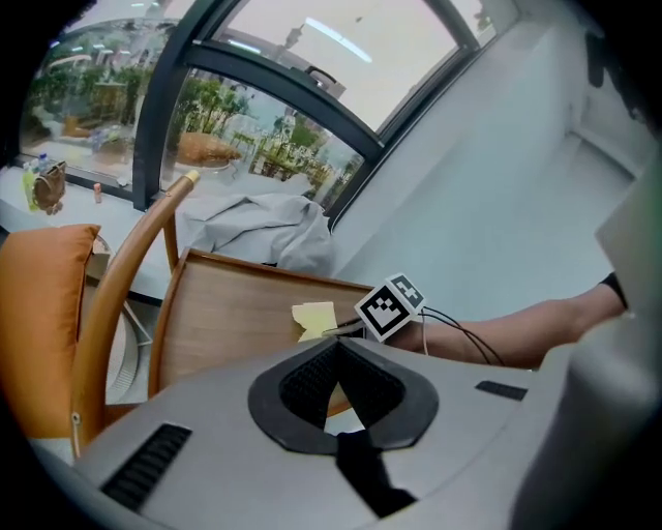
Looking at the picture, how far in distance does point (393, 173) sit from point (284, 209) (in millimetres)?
463

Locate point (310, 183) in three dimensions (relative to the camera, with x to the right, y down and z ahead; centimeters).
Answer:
(-13.9, -47.6, 88.1)

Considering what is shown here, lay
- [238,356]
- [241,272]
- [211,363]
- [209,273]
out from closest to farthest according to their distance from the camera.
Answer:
[211,363] → [238,356] → [209,273] → [241,272]

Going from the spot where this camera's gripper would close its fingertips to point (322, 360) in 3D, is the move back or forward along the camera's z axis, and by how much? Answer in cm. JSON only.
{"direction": "back", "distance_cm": 2.6}

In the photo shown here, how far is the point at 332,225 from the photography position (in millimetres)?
773

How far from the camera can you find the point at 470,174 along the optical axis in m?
0.41

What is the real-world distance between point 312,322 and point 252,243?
14.40 inches

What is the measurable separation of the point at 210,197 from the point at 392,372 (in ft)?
2.75

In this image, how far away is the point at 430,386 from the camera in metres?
0.05

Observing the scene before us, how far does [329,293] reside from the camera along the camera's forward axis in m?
0.40

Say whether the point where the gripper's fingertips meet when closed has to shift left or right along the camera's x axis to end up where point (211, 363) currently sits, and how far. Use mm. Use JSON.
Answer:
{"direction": "left", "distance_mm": 181}

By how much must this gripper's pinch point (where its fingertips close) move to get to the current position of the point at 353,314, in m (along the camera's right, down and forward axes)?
(0.044, 0.086, 0.297)

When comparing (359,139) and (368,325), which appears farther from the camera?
(359,139)

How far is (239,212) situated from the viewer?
0.54 metres

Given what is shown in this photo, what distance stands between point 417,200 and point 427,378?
594 millimetres

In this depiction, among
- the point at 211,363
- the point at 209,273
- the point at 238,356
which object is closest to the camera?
the point at 211,363

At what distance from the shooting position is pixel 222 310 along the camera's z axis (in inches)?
8.81

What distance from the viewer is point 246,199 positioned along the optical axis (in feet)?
1.85

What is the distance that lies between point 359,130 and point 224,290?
2.290 ft

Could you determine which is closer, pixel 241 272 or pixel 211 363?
pixel 211 363

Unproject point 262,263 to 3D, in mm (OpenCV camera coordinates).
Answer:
(-246, 3, 510)

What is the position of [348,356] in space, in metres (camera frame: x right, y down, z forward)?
(0.009, 0.060, 0.091)

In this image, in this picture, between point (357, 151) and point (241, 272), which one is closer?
point (241, 272)

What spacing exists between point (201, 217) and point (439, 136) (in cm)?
95.9

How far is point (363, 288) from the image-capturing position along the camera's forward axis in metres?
0.49

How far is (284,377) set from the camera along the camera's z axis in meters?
0.06

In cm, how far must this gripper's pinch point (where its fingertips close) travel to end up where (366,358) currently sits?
3.5
